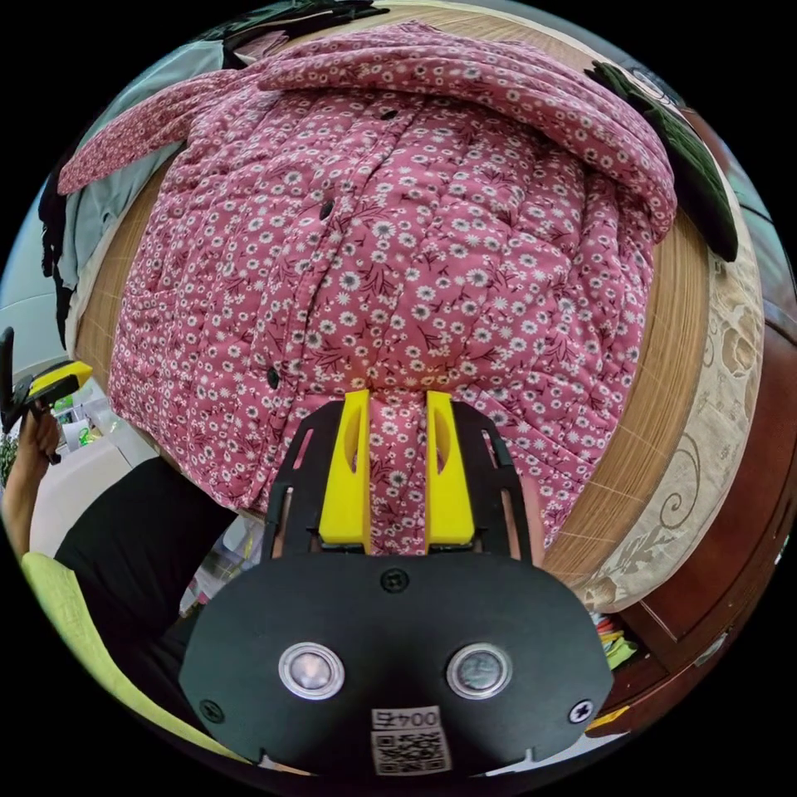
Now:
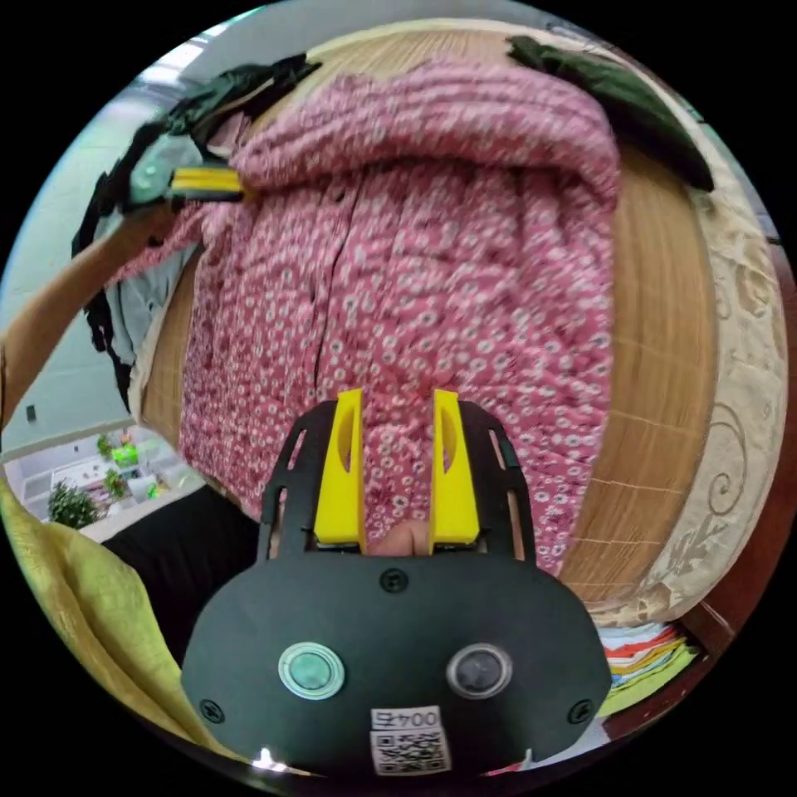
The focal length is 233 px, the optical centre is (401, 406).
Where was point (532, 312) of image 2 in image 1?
[580, 307]
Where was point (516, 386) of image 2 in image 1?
[551, 376]
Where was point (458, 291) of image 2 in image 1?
[515, 259]
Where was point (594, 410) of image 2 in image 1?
[610, 416]
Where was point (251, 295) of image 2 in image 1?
[233, 197]
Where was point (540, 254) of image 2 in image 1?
[603, 255]
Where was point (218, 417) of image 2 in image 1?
[157, 355]
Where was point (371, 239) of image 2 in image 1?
[424, 166]
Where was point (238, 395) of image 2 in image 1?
[187, 328]
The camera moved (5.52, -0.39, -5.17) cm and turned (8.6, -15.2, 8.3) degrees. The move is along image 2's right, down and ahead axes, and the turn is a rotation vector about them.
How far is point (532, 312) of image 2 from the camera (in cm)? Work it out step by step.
In image 1: (580, 307)
Lens distortion: too large to triangulate
Estimated depth ≈ 16.3 cm
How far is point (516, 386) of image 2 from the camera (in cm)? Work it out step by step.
In image 1: (551, 376)
Lens distortion: too large to triangulate
Estimated depth ≈ 17.6 cm
